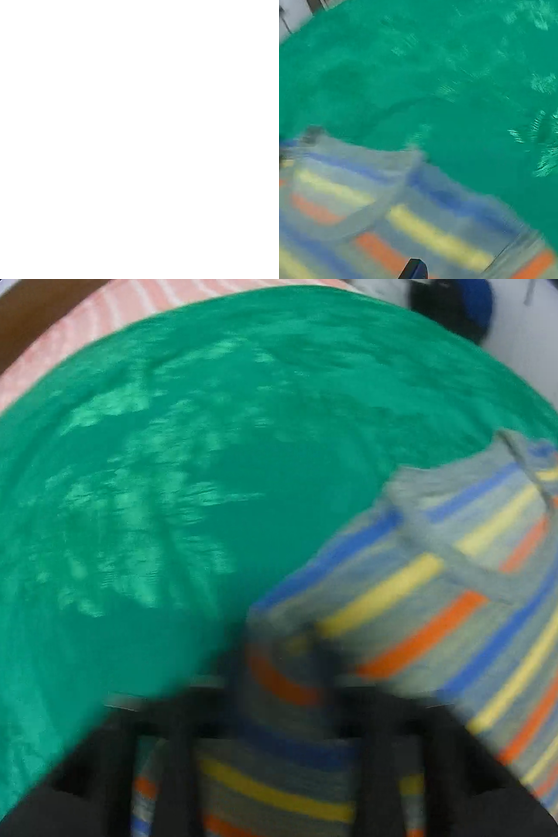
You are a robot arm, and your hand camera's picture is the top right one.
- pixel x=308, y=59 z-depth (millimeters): 560
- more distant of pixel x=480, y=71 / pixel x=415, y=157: pixel x=480, y=71
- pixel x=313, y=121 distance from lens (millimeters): 346
